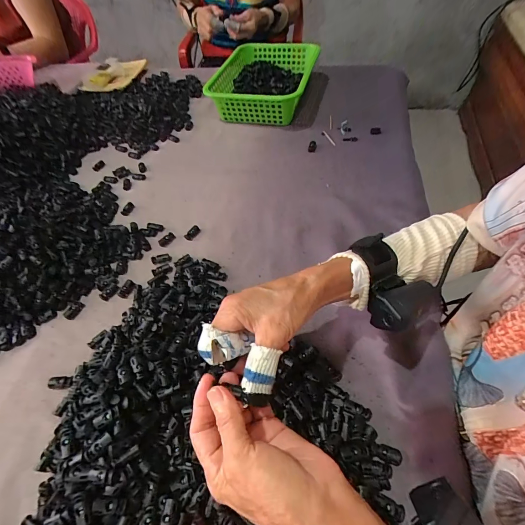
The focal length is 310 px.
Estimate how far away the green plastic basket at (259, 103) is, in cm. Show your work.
Edge pixels: (204, 85), (306, 84)
Physical size ≈ 24.7 cm
Size in the image = √((306 − 204)² + (85 − 84)²) = 102 px
Depth = focal length × physical size ÷ size in the image = 310 × 24.7 ÷ 102 = 75.1 cm
